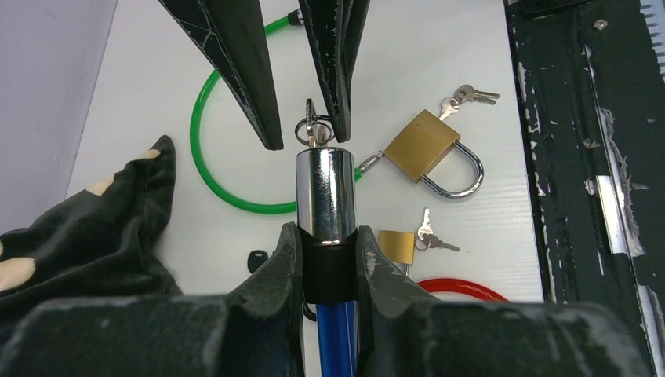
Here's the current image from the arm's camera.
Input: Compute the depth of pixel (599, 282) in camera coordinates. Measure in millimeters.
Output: It's about 283 millimeters away.
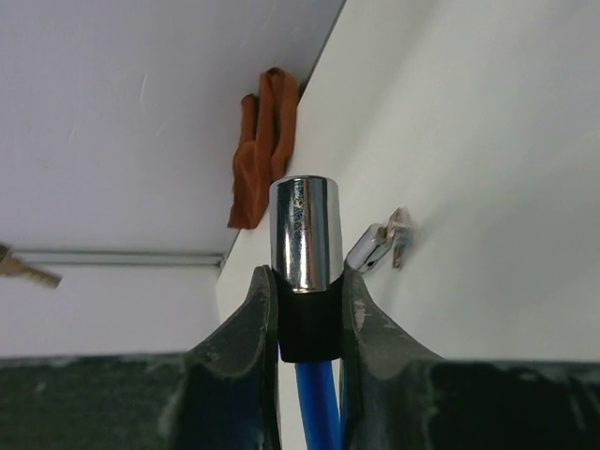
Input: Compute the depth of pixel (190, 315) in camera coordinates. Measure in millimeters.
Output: It's about 763 millimeters away.
